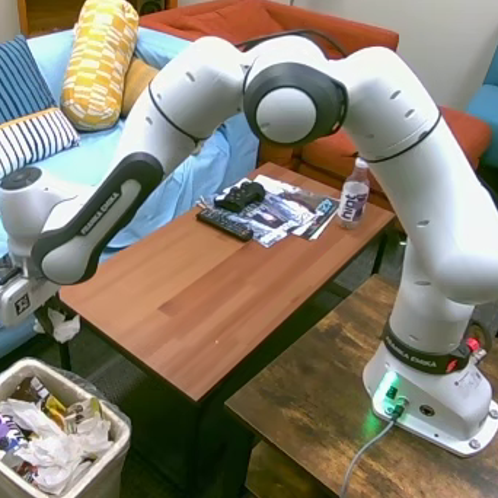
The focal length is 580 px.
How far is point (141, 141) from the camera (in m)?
0.79
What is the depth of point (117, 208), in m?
0.81
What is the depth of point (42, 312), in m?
1.05
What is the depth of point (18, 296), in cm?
97.1
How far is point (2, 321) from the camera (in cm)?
98.1
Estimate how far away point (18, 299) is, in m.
0.98
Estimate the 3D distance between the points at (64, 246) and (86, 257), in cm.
3.5
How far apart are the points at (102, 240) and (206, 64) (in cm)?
28.5
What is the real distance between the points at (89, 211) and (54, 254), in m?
0.09
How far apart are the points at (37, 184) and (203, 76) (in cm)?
31.4
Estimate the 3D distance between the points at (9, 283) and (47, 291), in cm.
8.8
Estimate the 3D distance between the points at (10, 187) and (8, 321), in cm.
23.6
